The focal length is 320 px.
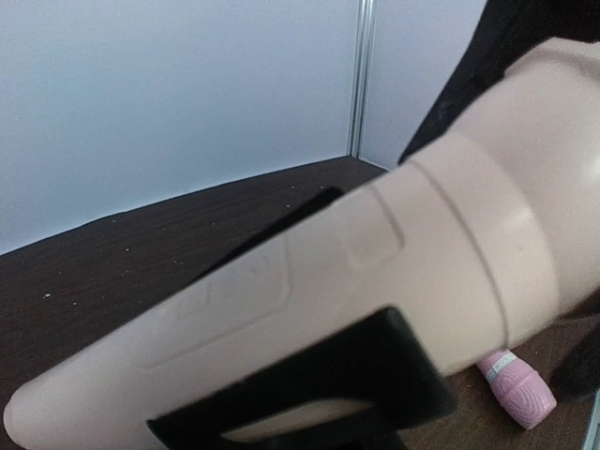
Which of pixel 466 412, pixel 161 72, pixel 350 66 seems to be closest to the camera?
pixel 466 412

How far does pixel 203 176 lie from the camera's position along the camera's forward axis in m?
0.63

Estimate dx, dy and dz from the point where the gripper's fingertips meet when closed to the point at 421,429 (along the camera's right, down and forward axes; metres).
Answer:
(0.093, 0.109, 0.123)

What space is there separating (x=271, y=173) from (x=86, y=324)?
0.50 meters

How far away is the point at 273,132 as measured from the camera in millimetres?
696

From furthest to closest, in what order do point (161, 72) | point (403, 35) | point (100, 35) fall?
1. point (403, 35)
2. point (161, 72)
3. point (100, 35)

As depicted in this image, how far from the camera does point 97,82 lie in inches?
16.17

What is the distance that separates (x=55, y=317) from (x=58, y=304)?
0.02 metres

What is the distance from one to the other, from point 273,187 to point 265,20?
0.36 meters

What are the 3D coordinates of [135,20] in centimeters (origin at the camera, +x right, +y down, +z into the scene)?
(-29.9, -37.1, 40.4)

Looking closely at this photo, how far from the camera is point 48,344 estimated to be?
24.9 centimetres

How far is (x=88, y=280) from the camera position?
0.35m

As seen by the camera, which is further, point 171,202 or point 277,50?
point 277,50

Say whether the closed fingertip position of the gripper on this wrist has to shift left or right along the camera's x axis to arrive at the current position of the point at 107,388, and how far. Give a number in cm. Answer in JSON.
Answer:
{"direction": "left", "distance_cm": 4.1}

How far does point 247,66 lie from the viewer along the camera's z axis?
58.5cm

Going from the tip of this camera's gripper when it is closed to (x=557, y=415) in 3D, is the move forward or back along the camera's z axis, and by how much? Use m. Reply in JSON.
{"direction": "forward", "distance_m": 0.113}

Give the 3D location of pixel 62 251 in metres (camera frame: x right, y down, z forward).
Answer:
(-0.385, 0.027, 0.392)

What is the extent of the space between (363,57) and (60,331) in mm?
871

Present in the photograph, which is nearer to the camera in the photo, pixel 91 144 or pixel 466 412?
pixel 466 412

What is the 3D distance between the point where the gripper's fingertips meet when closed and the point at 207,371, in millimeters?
61

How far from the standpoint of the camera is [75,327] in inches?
10.92

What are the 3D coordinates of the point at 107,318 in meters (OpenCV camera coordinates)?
(-0.225, 0.094, 0.298)

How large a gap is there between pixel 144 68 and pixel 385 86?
58.5cm

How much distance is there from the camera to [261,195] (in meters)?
0.59

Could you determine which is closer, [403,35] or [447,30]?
[447,30]

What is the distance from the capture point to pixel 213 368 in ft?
0.14

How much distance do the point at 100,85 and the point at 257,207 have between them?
36.0 centimetres
